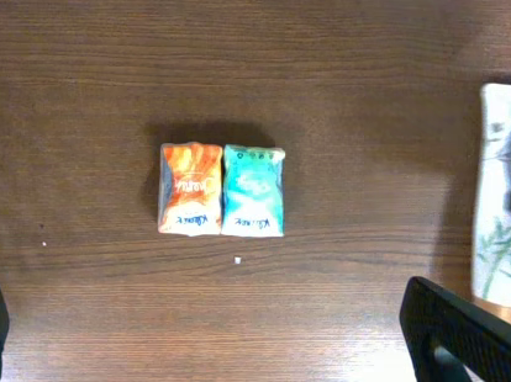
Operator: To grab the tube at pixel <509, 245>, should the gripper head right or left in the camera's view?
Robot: right
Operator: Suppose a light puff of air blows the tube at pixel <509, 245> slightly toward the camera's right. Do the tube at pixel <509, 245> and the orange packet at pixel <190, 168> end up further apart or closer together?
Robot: further apart
